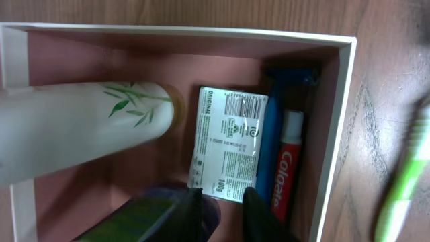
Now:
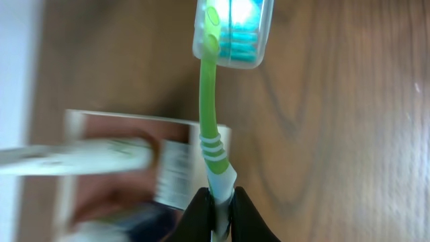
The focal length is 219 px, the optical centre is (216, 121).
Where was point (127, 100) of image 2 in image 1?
[131, 24]
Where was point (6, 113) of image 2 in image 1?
out of view
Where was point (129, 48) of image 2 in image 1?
out of view
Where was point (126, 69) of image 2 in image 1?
out of view
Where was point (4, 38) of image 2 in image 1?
out of view
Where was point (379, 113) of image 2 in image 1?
out of view
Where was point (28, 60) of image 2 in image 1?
out of view
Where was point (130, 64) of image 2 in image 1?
out of view
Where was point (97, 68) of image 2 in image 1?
out of view
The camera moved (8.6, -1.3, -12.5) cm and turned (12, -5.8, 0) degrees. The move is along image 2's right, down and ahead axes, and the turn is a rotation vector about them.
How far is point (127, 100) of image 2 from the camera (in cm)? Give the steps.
Match in image 1: (131, 24)
Lens distortion: small
Corrected for the turn = (131, 24) rotated by (-12, 5.8, 0) degrees = (160, 77)
Shift in x = 160 - 127 = 33 px
Pixels from centre = 160 - 216 = -56 px
Depth = (focal length × move right - pixels from centre × move ahead) / shift = (219 × 8.6 - (-56) × (-12.5)) / 33 = (1883.4 - 700) / 33 = 1183.4 / 33 = 35.9 cm
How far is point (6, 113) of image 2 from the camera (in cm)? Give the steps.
Match in image 1: out of view, so can't triangulate
Depth ≈ 47.6 cm
